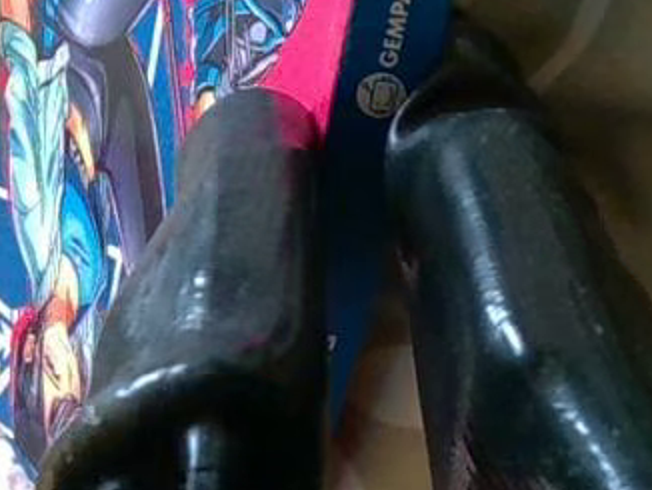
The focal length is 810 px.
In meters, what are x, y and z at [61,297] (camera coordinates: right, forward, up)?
(-0.073, 0.222, -0.014)

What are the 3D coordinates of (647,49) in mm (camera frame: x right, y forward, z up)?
(33, 80, 20)

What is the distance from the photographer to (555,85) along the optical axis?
0.084 meters

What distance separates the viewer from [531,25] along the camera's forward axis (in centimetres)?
8.3

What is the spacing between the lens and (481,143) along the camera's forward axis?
0.075 meters

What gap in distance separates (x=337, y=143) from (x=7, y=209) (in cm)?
19.8

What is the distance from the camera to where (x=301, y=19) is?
9.1 centimetres

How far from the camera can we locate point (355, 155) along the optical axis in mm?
85

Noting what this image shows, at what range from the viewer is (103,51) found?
0.576ft

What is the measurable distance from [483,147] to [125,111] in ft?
0.362

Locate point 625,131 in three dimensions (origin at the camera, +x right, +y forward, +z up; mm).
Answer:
(32, 84, 12)

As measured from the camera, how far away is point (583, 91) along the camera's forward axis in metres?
0.083

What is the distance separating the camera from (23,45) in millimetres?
219

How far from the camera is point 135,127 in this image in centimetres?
16.3
